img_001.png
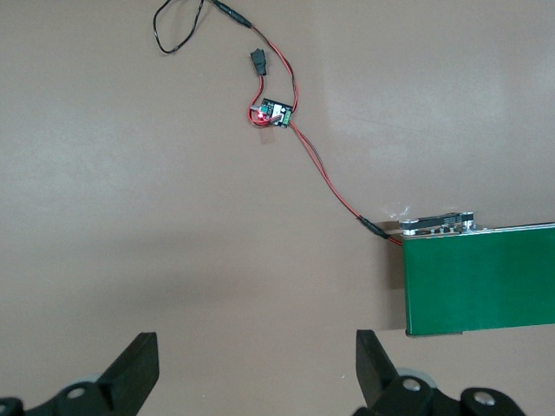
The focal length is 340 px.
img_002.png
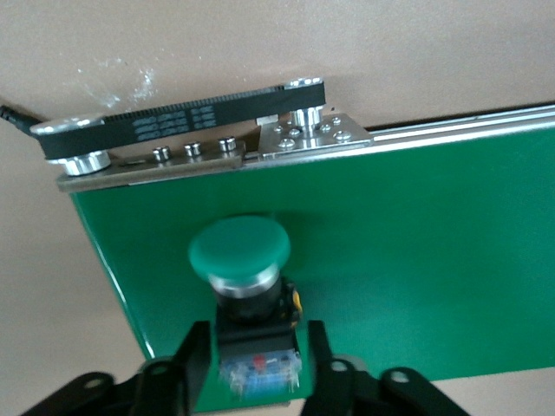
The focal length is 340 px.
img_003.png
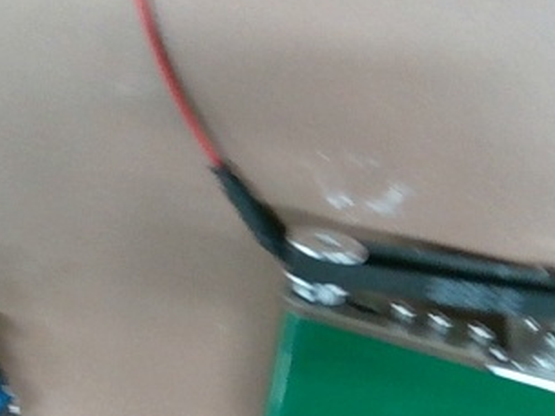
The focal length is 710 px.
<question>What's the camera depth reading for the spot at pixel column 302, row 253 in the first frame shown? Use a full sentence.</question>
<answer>Seen from the camera, the spot at pixel column 302, row 253 in the first frame shown lies at a depth of 56.3 centimetres.</answer>
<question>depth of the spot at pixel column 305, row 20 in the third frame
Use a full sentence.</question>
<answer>The estimated depth of the spot at pixel column 305, row 20 in the third frame from the camera is 30.3 centimetres.</answer>
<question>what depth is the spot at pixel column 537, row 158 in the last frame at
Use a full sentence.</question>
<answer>The distance from the camera to the spot at pixel column 537, row 158 in the last frame is 29.2 centimetres.</answer>
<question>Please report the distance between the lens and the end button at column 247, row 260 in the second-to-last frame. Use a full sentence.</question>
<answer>The end button at column 247, row 260 in the second-to-last frame is at a depth of 13.0 centimetres.</answer>
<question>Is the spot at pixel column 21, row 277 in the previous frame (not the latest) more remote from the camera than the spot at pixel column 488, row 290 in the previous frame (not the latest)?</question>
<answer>Yes</answer>
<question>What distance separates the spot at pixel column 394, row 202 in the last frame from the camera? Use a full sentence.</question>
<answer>The distance from the camera to the spot at pixel column 394, row 202 in the last frame comes out to 31.2 centimetres.</answer>
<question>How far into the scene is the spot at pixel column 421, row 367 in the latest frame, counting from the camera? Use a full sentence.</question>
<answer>The camera is separated from the spot at pixel column 421, row 367 in the latest frame by 25.5 centimetres.</answer>
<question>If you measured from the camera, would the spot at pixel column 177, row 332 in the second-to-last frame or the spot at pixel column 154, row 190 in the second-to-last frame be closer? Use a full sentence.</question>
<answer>Of the two, the spot at pixel column 177, row 332 in the second-to-last frame and the spot at pixel column 154, row 190 in the second-to-last frame, the one nearest the camera is the spot at pixel column 154, row 190 in the second-to-last frame.</answer>
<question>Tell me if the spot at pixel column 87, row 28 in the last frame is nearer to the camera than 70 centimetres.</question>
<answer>Yes</answer>
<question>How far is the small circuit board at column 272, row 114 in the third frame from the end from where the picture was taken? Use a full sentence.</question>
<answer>The range from the camera to the small circuit board at column 272, row 114 in the third frame from the end is 53.0 centimetres.</answer>
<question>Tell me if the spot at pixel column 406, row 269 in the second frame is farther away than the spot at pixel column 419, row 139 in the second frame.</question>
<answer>Yes</answer>
